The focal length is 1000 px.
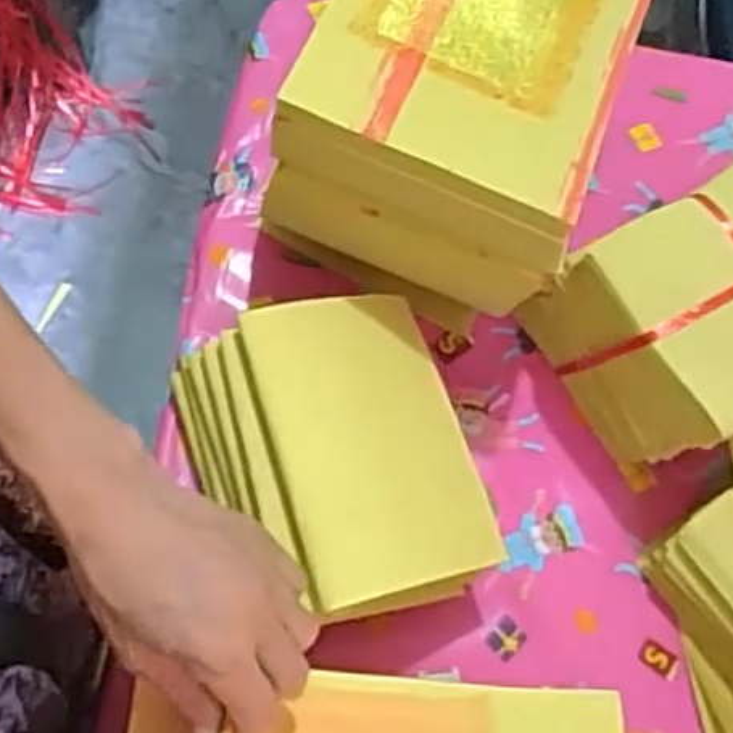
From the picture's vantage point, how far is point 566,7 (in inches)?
21.01

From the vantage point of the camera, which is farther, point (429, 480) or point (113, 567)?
point (429, 480)

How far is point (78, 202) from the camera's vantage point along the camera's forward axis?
1489 mm

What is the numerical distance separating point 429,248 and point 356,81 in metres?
0.108

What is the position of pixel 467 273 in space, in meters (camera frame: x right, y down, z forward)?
(0.057, -0.054, 0.571)

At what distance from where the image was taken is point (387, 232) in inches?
22.16

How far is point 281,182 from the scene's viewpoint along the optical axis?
556 mm

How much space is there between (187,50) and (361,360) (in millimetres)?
1163

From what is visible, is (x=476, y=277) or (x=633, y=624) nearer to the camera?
(x=476, y=277)

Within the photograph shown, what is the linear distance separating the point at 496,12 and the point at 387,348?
0.197 m

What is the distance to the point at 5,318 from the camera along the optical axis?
15.60 inches

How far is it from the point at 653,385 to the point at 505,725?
7.70 inches

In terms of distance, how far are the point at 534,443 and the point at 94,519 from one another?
1.068ft

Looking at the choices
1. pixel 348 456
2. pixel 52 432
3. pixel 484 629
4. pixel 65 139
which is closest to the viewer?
pixel 52 432

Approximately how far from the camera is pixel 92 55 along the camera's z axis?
1.591 metres

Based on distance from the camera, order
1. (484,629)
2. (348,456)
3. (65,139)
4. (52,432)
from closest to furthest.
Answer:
(52,432), (348,456), (484,629), (65,139)

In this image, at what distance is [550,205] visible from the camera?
489 mm

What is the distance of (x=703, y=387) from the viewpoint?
54.7 centimetres

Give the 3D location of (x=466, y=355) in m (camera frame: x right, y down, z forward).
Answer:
(0.065, -0.009, 0.670)

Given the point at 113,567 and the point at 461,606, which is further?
the point at 461,606

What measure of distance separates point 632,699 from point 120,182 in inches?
44.88

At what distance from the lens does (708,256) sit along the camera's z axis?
1.837ft

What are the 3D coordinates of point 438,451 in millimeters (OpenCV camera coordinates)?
(39, 45, 564)
